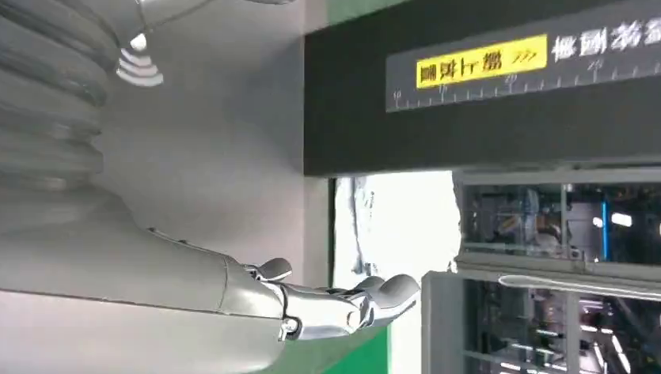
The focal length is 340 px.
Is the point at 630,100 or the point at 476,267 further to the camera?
the point at 476,267

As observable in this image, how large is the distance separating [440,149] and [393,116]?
4.8 centimetres

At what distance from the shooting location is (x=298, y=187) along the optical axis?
330 millimetres

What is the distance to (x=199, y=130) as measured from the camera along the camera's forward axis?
24.1 centimetres

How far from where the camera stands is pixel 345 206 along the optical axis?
40.9cm

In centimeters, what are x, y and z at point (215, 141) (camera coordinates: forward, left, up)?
(25.2, 8.5, 3.4)

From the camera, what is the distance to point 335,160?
12.32 inches

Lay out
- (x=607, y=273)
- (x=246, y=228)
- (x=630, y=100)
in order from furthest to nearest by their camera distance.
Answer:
(x=607, y=273) → (x=246, y=228) → (x=630, y=100)

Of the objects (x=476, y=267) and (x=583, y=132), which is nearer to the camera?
(x=583, y=132)

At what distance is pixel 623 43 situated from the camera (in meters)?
0.201

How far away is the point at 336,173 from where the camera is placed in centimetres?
31.3

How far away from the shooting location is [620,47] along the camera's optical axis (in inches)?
7.93

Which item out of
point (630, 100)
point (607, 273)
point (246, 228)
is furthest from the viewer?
point (607, 273)

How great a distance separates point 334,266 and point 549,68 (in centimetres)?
28.5

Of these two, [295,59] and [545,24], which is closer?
[545,24]

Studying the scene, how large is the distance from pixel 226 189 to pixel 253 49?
12.1 cm

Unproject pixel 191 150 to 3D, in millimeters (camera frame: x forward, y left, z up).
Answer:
(234, 96, 25)

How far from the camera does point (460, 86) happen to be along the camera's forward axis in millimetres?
252

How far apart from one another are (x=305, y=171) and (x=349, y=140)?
0.056 metres

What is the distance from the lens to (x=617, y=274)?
1738mm

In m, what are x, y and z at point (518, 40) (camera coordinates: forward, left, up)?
(0.231, -0.128, 0.100)

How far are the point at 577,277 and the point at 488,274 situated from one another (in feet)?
1.448

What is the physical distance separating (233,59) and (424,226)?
333 millimetres
